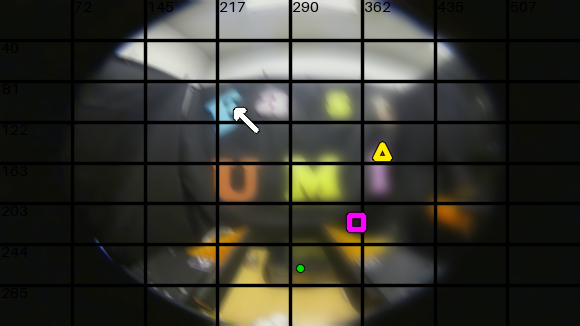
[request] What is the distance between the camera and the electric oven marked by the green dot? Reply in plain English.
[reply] The camera is 34.7 cm from the electric oven marked by the green dot.
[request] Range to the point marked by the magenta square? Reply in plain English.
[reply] Maybe 77.3 cm.
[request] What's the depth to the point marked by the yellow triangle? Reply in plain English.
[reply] Looks like 79.0 cm.
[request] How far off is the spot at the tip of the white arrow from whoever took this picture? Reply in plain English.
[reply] 80.5 cm from the camera.
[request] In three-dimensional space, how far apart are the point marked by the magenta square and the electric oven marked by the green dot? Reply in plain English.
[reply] My estimate is 58.0 cm.
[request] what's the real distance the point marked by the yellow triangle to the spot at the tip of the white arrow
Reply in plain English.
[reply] Roughly 98.3 cm.
